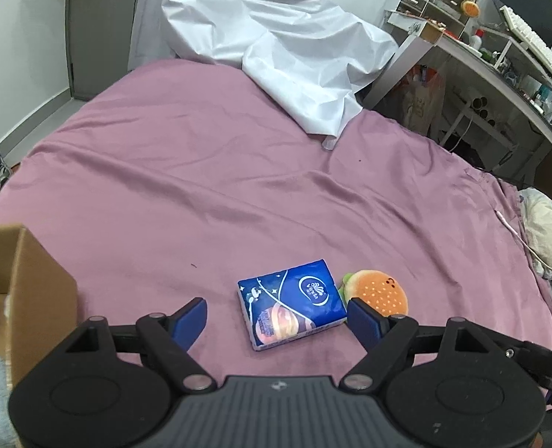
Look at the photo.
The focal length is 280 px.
Looking at this photo, what's the depth of the spot at pixel (294,38)?
Options: 1.095 metres | 0.523 metres | 0.119 metres | 0.250 metres
-> 0.523 metres
Which one is farther, camera-wise: the spot at pixel (287,314) or the spot at pixel (136,95)?
Options: the spot at pixel (287,314) | the spot at pixel (136,95)
-> the spot at pixel (136,95)
How far away does the spot at pixel (313,276) sit from the point where this was shot?
Options: 0.212 metres | 0.353 metres
-> 0.212 metres
Along the viewing direction, how far away is the spot at pixel (386,73)?
Options: 0.118 metres | 0.550 metres | 0.255 metres | 1.188 metres
-> 0.550 metres
Distance of the spot at pixel (228,51) from the lens?
Options: 0.481 metres | 0.113 metres | 0.994 metres | 0.233 metres
-> 0.481 metres
the camera and the spot at pixel (231,285) less than 0.09 metres apart?
Options: Yes | No
-> No
